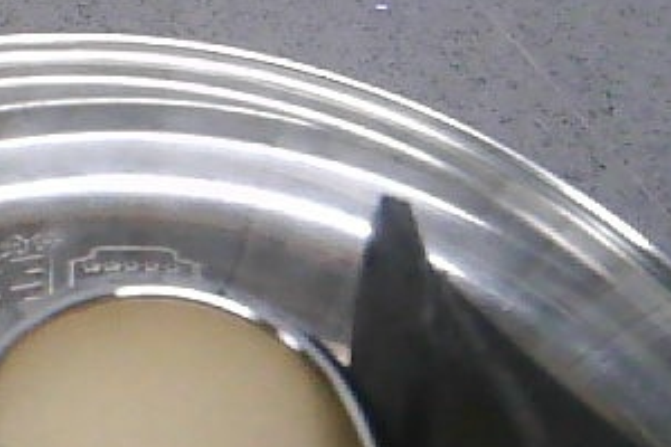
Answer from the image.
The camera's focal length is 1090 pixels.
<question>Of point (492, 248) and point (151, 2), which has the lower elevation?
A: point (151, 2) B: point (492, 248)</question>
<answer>A</answer>
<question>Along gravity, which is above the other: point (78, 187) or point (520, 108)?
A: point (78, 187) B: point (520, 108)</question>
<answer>A</answer>
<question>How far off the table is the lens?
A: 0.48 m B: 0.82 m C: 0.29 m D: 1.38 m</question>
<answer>C</answer>
